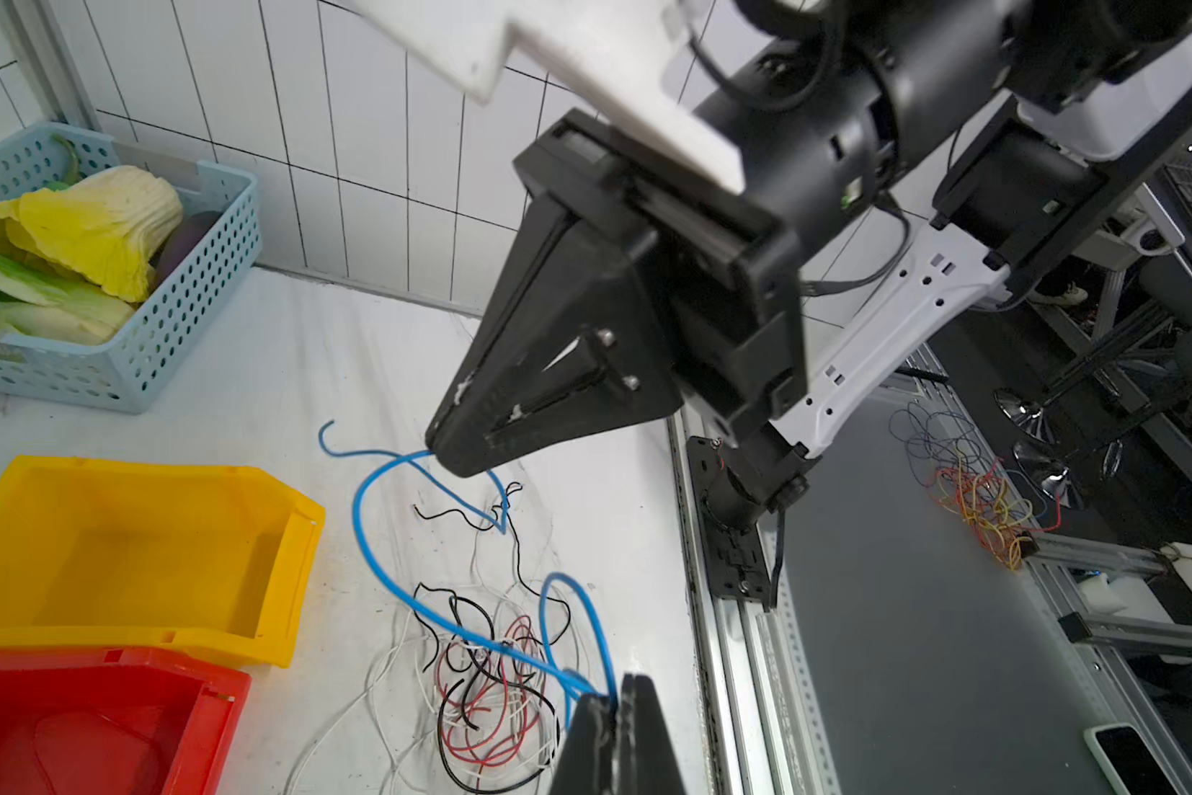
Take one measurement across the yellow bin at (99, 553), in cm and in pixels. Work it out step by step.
Real size ≈ 11.8 cm
Edges: (99, 645), (108, 461)
Size in the image = √((108 − 99)² + (645 − 461)²) = 184 px
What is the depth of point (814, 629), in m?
0.514
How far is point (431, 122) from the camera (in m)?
0.534
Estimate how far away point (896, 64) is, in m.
0.128
